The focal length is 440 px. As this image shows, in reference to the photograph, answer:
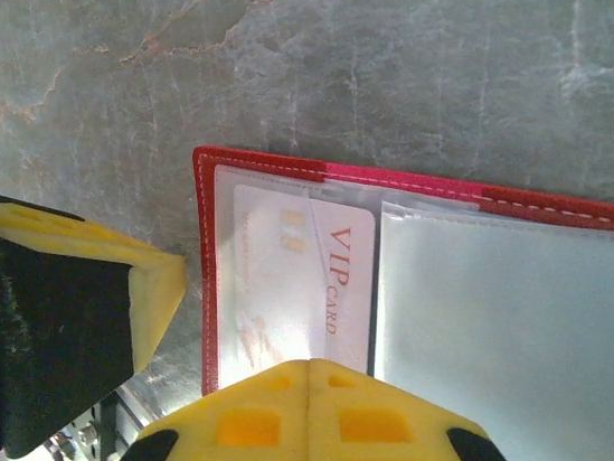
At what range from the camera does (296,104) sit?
12.7 centimetres

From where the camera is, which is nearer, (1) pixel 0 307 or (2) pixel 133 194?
(1) pixel 0 307

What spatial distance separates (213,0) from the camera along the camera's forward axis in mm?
142

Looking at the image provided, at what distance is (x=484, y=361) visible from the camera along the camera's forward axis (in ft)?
0.328

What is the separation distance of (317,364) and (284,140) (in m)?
0.071

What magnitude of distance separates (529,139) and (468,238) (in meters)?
0.024

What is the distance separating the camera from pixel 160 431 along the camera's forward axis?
0.212 ft

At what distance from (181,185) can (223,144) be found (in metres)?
0.033

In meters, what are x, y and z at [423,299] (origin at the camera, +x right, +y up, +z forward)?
(0.028, -0.017, 0.107)

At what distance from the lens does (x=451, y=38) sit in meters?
0.094

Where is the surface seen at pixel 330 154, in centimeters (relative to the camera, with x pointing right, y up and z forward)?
(0.7, 2.1, 12.3)

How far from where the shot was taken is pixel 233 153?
14.3 cm

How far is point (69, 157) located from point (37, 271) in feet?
0.533

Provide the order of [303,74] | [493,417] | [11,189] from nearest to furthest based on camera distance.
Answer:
1. [493,417]
2. [303,74]
3. [11,189]

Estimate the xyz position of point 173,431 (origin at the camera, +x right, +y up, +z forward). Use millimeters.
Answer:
(-19, -29, 65)

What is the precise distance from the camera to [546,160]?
87 mm

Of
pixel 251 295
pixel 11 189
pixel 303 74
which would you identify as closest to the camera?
pixel 303 74

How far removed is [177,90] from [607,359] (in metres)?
0.155

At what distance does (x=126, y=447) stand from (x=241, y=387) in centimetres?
24.5

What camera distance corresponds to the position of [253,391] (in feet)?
0.252

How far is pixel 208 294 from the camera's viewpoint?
0.548 feet

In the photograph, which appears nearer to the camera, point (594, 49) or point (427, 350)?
point (594, 49)

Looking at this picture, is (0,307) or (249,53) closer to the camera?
(0,307)
